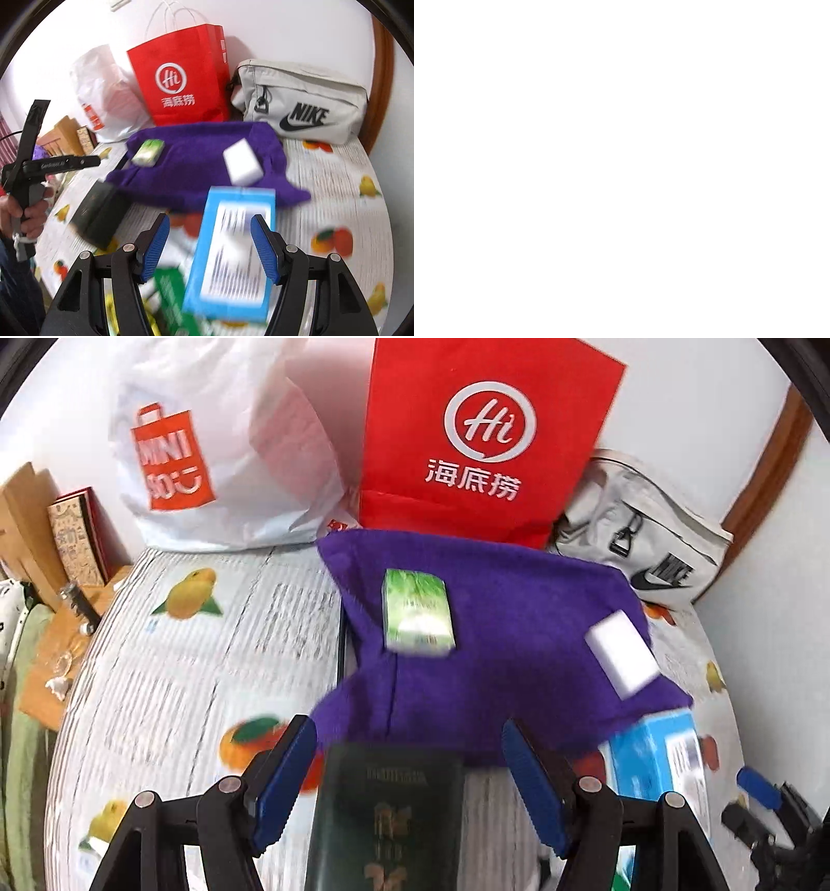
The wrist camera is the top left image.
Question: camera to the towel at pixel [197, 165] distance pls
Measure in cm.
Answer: 32.5 cm or so.

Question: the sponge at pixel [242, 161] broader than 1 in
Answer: Yes.

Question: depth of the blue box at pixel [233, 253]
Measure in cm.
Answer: Looks like 15.2 cm.

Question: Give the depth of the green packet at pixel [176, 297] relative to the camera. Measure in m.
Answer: Approximately 0.160 m.

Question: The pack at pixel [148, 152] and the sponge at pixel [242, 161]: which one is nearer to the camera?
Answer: The sponge is closest.

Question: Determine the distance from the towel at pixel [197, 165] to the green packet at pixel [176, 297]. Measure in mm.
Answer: Somewhere around 245 mm.

